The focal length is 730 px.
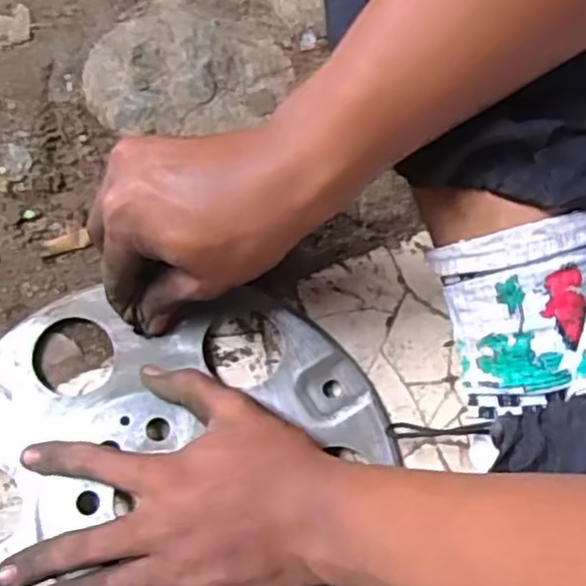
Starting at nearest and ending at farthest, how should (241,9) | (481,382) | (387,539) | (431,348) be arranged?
1. (387,539)
2. (481,382)
3. (431,348)
4. (241,9)

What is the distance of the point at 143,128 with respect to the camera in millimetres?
459

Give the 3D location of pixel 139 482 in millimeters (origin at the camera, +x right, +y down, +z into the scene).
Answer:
(-78, 96, 358)

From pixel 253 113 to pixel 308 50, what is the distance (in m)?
0.063

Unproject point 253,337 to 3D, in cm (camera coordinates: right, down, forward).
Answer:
(-2.4, 2.8, 44.0)

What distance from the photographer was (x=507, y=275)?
35.7 centimetres

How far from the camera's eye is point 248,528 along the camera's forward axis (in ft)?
1.146

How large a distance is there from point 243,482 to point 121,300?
0.124m

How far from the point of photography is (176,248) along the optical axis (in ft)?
1.155

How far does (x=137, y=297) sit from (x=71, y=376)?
2.63 inches

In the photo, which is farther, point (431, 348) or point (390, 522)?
point (431, 348)

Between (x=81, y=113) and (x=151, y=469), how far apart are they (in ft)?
0.812

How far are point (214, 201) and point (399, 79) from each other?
10.2cm

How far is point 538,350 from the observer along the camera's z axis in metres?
0.358

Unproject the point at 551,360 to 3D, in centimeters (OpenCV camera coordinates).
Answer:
(12.8, 3.4, 36.0)

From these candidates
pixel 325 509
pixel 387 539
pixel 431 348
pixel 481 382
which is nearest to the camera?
pixel 387 539

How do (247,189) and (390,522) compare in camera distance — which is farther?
(247,189)

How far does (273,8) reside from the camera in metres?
0.504

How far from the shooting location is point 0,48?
49.3cm

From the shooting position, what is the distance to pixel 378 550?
11.32 inches

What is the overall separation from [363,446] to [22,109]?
0.310 m

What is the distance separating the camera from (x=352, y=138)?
0.319 metres

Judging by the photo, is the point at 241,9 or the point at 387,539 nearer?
the point at 387,539
